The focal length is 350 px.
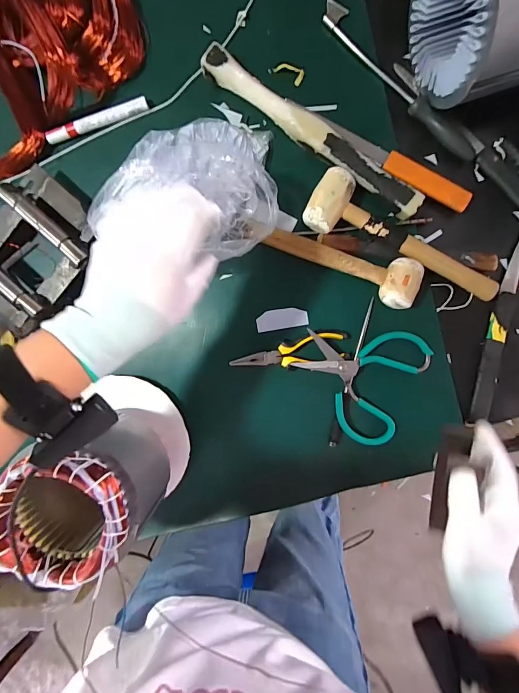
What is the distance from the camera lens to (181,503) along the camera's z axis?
565 millimetres

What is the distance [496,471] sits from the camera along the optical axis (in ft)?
1.121

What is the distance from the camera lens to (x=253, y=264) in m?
0.483

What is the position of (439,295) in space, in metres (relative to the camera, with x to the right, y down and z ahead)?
(0.244, -0.070, 0.477)

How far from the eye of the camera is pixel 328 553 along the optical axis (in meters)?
0.649

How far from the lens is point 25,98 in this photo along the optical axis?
467 millimetres

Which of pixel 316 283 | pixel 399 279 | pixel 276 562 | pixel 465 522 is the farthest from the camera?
pixel 276 562

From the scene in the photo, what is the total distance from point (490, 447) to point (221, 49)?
548 mm

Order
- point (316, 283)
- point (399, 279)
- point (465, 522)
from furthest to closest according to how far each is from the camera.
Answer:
point (316, 283)
point (399, 279)
point (465, 522)

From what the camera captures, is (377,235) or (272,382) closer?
(377,235)

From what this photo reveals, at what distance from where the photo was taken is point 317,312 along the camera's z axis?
0.485 m

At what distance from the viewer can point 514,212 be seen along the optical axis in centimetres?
47.5

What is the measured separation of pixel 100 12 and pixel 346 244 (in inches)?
16.21

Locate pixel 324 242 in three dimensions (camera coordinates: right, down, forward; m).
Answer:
(0.086, -0.138, 0.469)

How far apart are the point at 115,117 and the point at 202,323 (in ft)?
0.966

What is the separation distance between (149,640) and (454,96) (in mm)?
674

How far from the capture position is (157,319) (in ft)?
0.944

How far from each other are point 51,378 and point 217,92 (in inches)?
16.83

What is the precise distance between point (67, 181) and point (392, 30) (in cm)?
47.9

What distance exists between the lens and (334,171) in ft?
1.434

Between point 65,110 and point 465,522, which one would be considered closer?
point 465,522

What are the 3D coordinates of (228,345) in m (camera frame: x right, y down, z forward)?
(-0.044, -0.002, 0.504)

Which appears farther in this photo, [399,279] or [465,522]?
[399,279]
